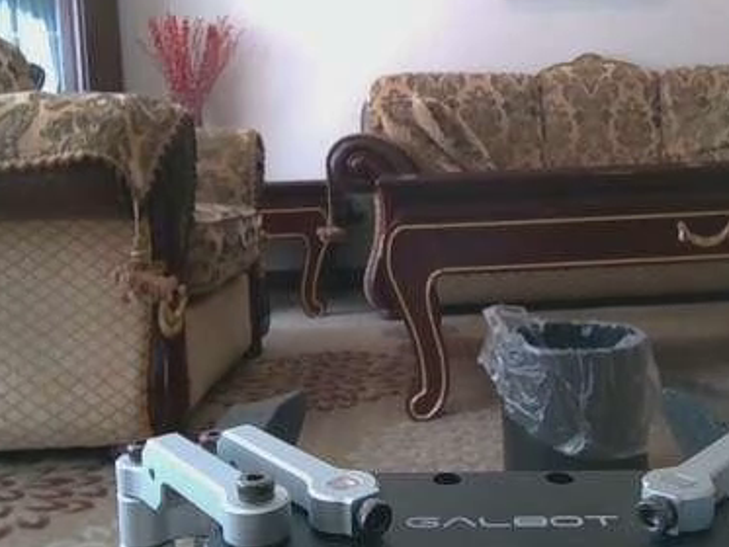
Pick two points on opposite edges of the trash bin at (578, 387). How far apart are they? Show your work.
Actual size ≈ 22.8 cm
Endpoints: (497, 387), (657, 387)
Size in the image = 657 - 497 = 160 px
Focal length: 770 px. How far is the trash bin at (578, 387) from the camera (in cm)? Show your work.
Distance from the camera = focal length * actual size / size in the image = 770 * 22.8 / 160 = 109.7 cm
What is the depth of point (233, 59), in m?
3.606
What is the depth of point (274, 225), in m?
2.838
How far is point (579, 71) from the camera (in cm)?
346.0
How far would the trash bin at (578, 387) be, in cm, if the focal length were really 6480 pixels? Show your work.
Distance from the camera = focal length * actual size / size in the image = 6480 * 22.8 / 160 = 923.4 cm
